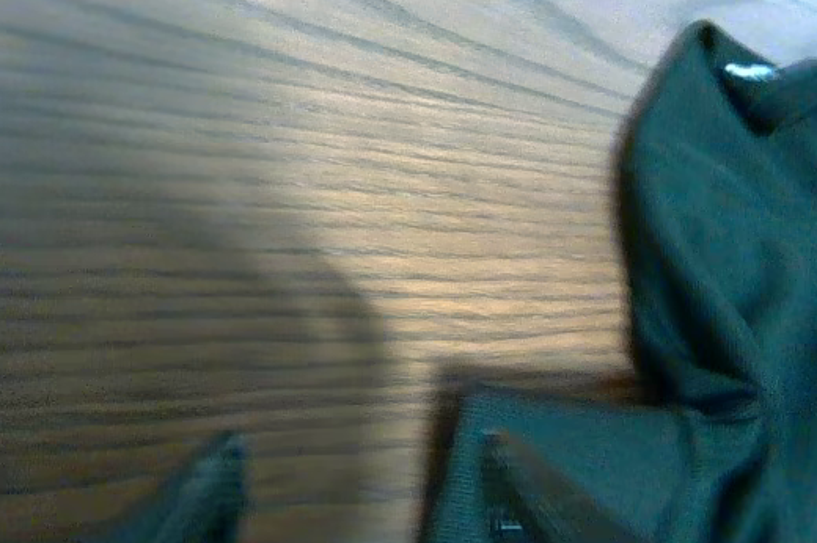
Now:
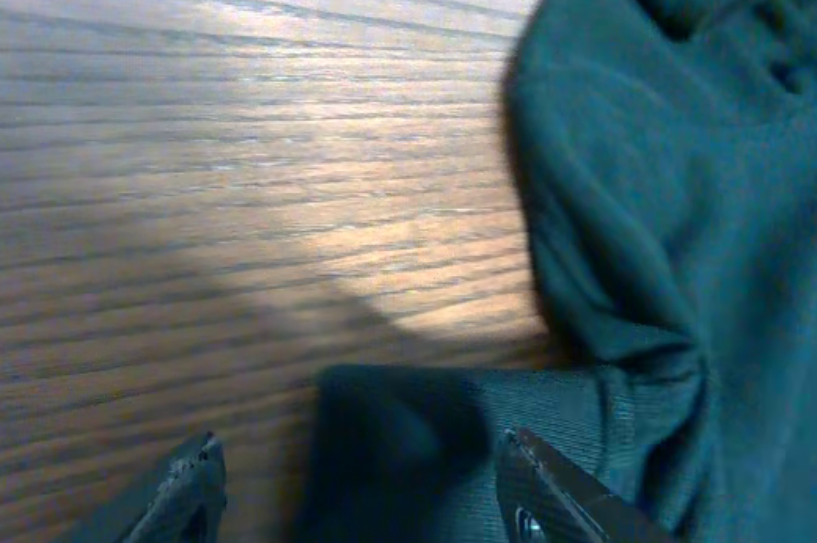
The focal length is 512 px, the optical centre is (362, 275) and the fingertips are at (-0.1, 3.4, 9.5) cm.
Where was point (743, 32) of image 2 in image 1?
out of view
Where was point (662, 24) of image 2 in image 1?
[748, 121]
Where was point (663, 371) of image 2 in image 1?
[732, 413]
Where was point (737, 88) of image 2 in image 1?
[807, 183]
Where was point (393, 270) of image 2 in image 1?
[521, 297]
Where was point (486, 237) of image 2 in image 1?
[593, 281]
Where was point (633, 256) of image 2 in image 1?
[713, 315]
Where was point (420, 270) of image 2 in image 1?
[542, 300]
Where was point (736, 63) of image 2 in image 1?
[808, 162]
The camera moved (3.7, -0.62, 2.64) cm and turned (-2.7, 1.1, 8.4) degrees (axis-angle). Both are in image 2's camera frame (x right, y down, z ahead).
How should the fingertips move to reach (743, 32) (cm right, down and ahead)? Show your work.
In image 1: out of view, so can't triangulate
Depth ≈ 21.3 cm
Right of the camera ≈ 16.1 cm
Down from the camera ≈ -10.3 cm
Offset = (right, down, depth) − fingertips = (16.1, -10.3, 21.3) − (-0.1, 3.4, 9.5) = (16.2, -13.7, 11.8) cm
Is that point where the fingertips would close? no
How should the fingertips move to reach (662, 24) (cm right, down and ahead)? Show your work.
In image 1: (748, 121)
Lens distortion: small
With the camera's turn undone = (748, 121) rotated by (2.7, -1.1, -8.4) degrees = (711, 42)
Parallax in x = 711 − 662 = 49 px
Pixels from centre = 711 − 362 = 349 px
Depth = (focal length × move right − pixels from centre × move ahead) / parallax = (512 × 3.7 − 349 × 2.64) / 49 = (1894.4 − 921.36) / 49 = 973.04 / 49 = 19.9 cm
Right of the camera ≈ 11.9 cm
Down from the camera ≈ -9.9 cm
Offset = (right, down, depth) − fingertips = (11.9, -9.9, 19.9) − (-0.1, 3.4, 9.5) = (12.0, -13.3, 10.4) cm
Is that point where the fingertips would close? no
